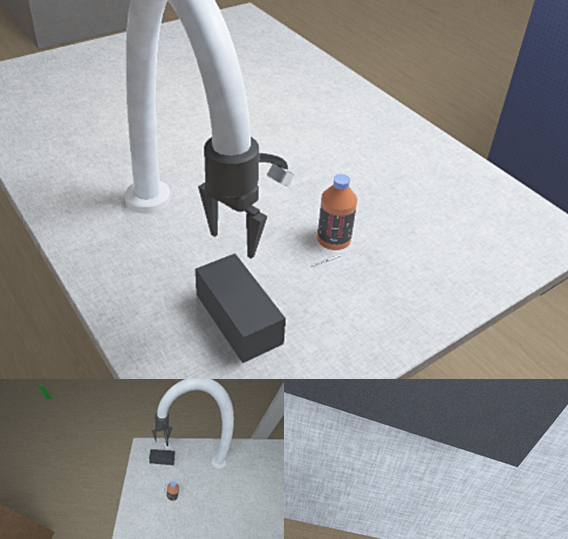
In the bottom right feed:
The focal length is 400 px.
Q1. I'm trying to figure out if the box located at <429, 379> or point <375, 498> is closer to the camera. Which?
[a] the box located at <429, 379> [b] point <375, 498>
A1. a

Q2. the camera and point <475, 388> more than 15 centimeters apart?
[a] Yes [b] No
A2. a

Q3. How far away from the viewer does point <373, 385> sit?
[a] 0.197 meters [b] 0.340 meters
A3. a

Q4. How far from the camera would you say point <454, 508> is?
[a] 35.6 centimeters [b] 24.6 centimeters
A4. a

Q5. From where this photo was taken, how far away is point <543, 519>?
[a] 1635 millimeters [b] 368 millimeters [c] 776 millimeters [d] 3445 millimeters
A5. b

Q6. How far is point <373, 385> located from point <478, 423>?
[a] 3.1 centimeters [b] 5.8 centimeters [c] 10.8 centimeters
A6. b

